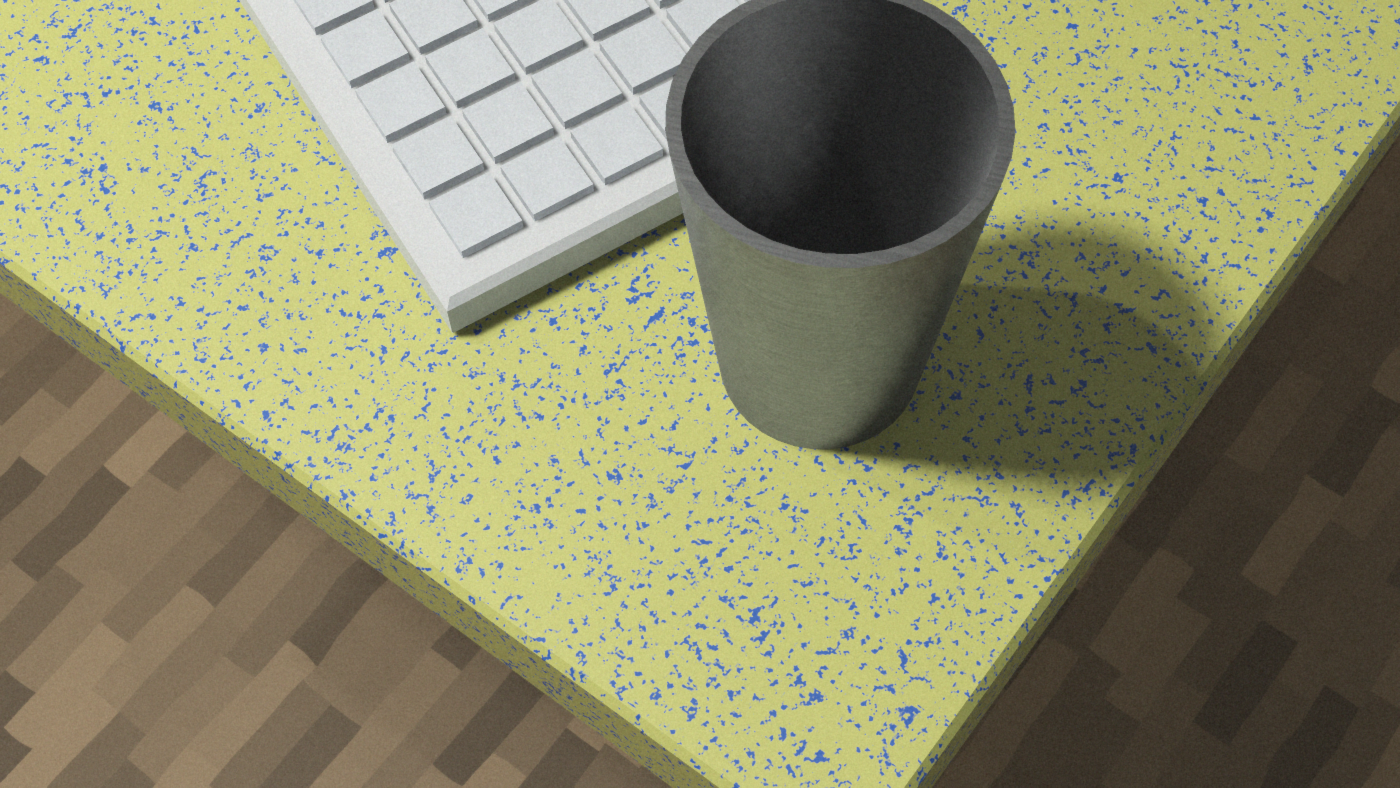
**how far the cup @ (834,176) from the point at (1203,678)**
Around 77.2 cm.

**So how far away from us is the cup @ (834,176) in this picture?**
Around 43.9 cm.

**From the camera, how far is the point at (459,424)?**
Around 45.6 cm.

